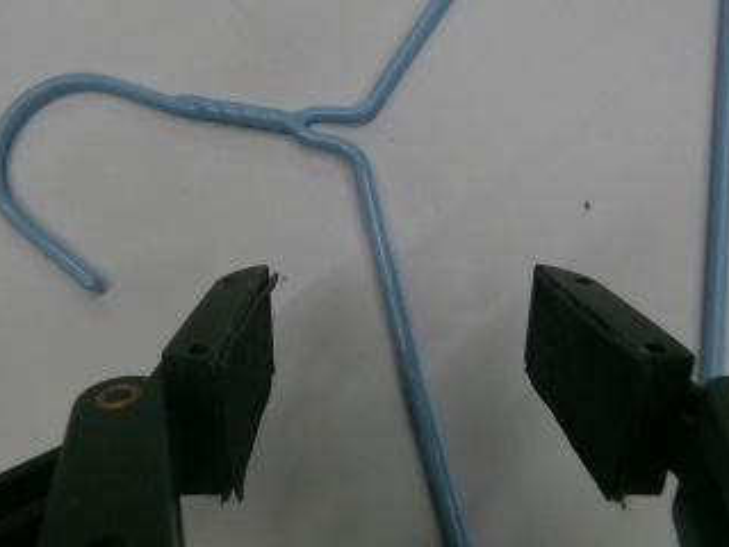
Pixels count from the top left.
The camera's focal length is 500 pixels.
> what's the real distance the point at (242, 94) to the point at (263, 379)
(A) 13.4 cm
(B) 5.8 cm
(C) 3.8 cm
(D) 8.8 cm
D
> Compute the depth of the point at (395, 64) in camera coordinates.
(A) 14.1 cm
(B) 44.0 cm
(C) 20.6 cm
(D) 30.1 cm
A
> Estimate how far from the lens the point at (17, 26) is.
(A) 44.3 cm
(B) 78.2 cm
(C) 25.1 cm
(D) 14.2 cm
D
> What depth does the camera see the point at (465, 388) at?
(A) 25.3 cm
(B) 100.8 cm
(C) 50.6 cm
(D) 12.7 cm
D
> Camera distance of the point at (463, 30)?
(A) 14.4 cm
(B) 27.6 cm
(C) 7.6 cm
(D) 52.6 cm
A
